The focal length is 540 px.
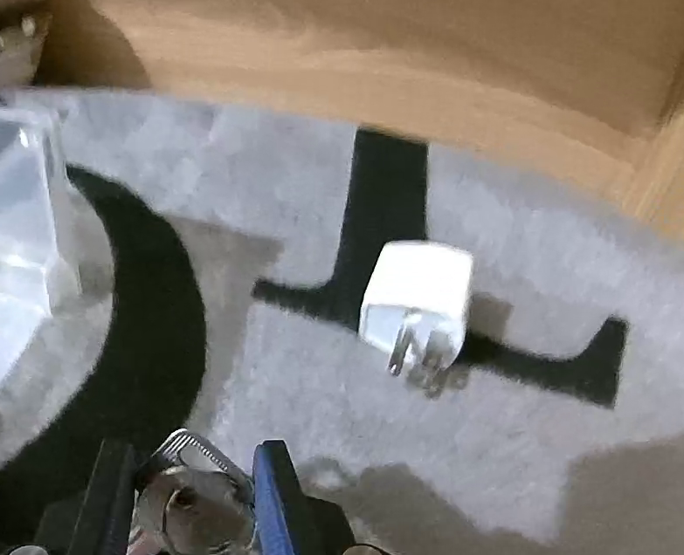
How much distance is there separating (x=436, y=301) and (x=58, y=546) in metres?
0.139

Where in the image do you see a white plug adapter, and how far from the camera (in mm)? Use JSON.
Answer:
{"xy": [418, 304], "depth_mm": 182}

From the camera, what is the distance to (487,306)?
0.767ft

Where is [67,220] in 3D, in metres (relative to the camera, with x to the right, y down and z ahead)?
(-0.096, -0.022, 0.173)

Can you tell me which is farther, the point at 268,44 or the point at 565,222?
the point at 268,44

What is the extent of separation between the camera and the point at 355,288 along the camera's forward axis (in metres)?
0.223

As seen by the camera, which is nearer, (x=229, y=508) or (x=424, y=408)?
(x=229, y=508)

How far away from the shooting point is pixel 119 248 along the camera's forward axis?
0.210 metres

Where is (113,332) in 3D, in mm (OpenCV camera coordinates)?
(-82, 19, 180)

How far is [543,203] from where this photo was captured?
28.2cm

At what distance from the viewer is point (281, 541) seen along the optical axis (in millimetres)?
81

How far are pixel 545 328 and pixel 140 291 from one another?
0.175 meters

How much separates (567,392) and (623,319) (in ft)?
0.213

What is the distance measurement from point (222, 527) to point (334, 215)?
16.7 cm

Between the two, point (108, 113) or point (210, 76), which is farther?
point (210, 76)

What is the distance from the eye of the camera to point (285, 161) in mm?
273

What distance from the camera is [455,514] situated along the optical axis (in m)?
0.161

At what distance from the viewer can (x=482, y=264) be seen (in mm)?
252
